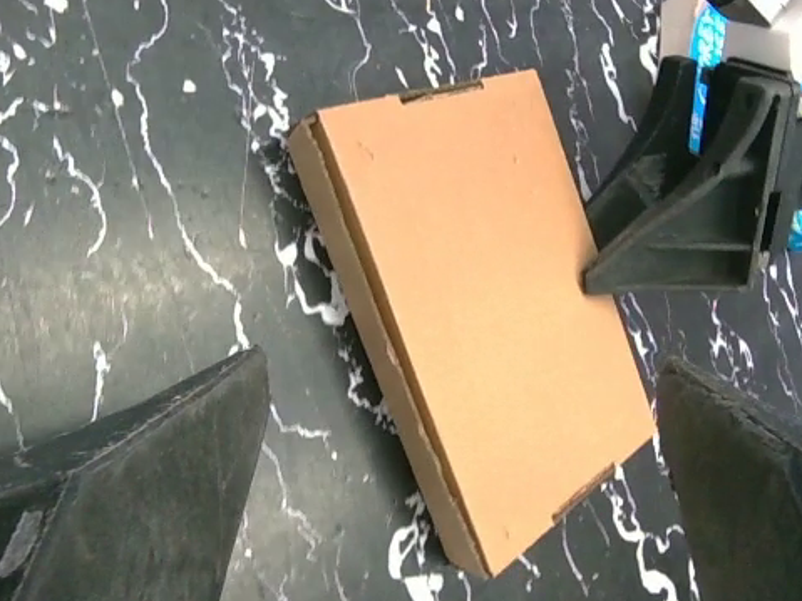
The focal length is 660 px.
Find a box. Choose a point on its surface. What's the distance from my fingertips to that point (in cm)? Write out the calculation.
Where the fingertips would meet: pixel (458, 372), depth ~ 14.9 cm
Box: pixel (442, 196), depth ~ 27.6 cm
Forward = object depth - fingertip depth = 27.6 - 14.9 = 12.7 cm
Right of the fingertips ~ -0.8 cm
Down from the fingertips ~ -5.7 cm
Distance = sqrt(forward**2 + right**2 + down**2) = sqrt(12.7**2 + (-0.8)**2 + (-5.7)**2) = 13.9 cm
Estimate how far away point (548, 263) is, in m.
0.313
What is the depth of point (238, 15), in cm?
26.6
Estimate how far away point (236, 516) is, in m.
0.130
